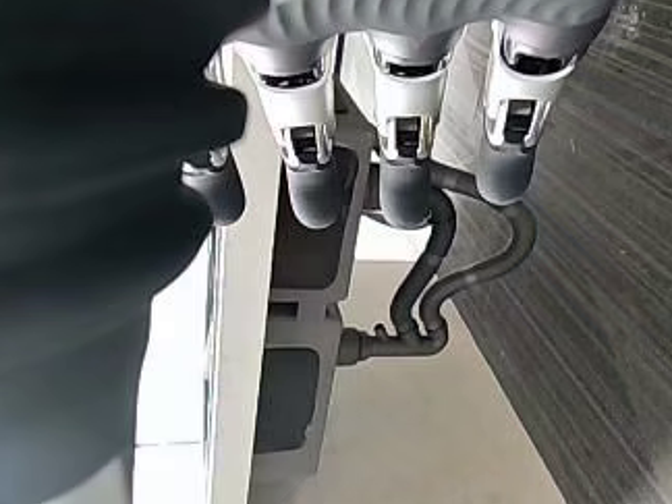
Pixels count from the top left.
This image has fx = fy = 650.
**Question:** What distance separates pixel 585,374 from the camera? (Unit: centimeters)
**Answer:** Its depth is about 86.9 centimeters.

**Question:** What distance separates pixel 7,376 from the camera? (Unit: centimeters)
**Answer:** Its depth is about 6.0 centimeters.

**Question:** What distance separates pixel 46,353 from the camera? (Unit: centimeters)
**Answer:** Its depth is about 6.2 centimeters.

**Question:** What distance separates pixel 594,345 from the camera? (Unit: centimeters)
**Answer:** Its depth is about 85.3 centimeters.

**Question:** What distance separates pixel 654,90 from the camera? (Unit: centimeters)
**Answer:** Its depth is about 74.6 centimeters.

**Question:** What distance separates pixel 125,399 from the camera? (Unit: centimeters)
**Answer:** Its depth is about 7.1 centimeters.

